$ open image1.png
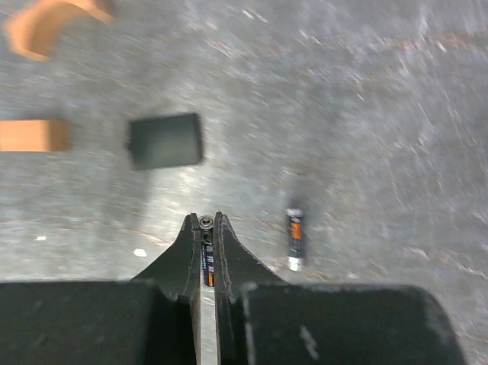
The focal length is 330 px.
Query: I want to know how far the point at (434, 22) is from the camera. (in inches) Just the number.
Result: 8.1
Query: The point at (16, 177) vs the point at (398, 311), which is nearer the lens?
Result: point at (398, 311)
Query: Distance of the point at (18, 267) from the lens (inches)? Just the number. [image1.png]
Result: 11.1
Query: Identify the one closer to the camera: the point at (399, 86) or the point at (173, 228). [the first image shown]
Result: point at (399, 86)
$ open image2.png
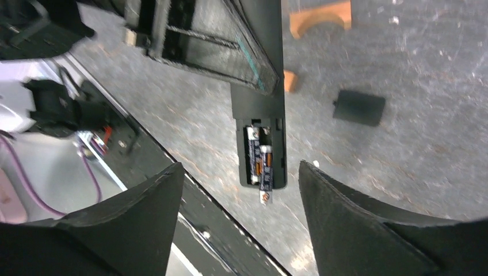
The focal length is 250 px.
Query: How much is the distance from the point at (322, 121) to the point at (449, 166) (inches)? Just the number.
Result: 5.9
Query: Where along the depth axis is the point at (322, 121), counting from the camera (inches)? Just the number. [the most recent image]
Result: 13.4
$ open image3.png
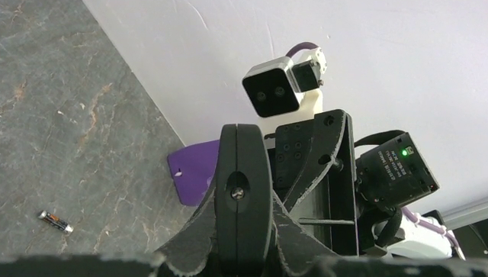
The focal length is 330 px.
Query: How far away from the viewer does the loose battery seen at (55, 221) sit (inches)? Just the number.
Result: 15.4
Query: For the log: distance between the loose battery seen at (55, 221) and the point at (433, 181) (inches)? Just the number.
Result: 16.0
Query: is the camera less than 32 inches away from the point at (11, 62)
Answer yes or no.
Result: Yes
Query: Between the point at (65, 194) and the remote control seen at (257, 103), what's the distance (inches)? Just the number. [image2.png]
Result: 23.4
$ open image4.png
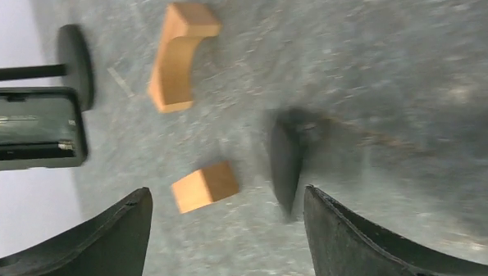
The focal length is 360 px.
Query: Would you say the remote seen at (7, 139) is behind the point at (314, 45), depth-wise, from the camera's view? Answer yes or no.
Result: No
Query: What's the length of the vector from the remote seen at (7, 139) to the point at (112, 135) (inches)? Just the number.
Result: 11.7
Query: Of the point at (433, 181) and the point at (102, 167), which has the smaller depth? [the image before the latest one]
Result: point at (433, 181)
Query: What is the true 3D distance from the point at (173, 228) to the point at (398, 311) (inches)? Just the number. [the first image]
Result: 9.0
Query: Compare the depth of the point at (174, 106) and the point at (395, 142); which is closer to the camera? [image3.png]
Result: point at (395, 142)
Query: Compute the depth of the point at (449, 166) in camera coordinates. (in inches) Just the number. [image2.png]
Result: 11.1
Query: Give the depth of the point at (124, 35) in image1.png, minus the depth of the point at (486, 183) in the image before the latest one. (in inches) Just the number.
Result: -17.7
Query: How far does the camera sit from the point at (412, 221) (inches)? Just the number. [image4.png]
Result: 6.0
